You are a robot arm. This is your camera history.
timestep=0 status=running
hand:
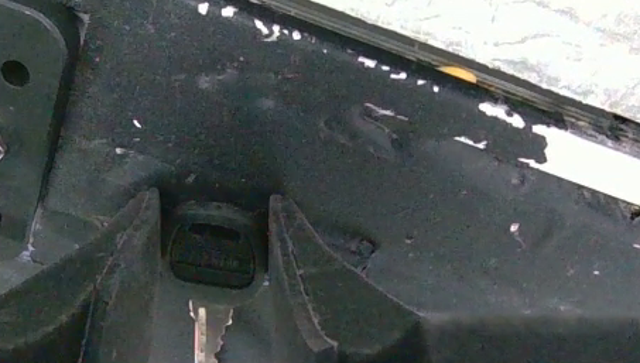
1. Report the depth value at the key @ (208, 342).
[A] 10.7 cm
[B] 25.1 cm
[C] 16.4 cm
C
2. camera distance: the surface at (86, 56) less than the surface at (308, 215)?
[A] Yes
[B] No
A
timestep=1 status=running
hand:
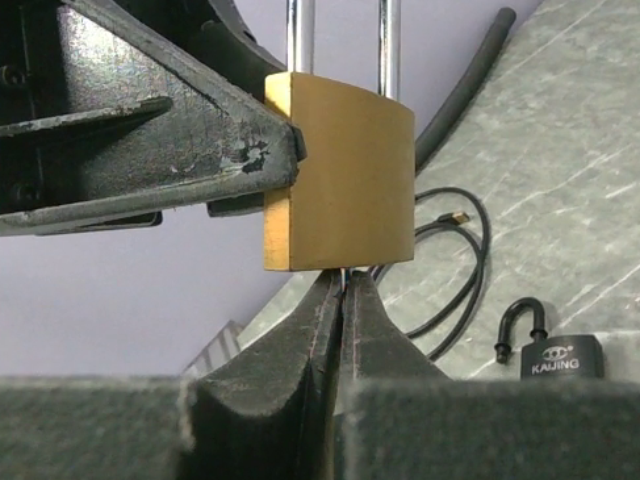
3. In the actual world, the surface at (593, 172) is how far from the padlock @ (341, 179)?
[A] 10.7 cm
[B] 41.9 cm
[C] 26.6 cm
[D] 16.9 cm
B
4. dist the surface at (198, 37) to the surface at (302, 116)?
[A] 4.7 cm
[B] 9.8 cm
B
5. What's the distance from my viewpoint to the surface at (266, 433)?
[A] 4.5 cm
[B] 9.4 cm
A
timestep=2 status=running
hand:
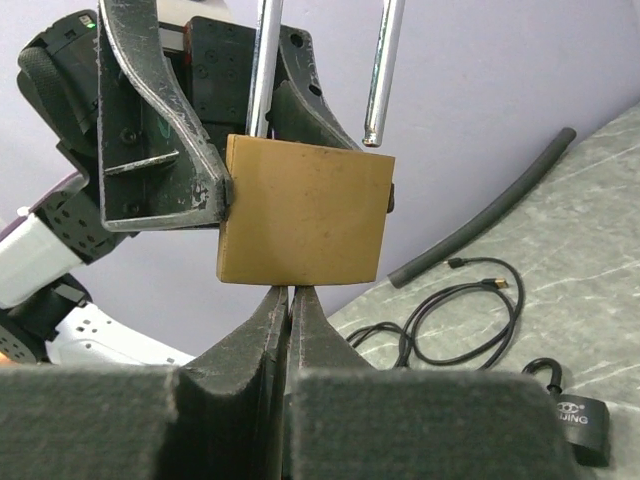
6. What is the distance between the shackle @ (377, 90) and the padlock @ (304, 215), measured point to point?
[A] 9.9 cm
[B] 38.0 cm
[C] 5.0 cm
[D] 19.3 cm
C
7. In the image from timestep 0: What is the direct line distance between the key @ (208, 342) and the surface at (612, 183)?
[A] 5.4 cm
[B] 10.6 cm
B
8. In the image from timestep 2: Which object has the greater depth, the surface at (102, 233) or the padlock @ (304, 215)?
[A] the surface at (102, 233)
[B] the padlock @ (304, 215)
A
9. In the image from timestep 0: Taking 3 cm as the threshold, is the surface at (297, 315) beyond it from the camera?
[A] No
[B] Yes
B
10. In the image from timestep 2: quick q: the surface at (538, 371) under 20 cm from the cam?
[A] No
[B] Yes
A
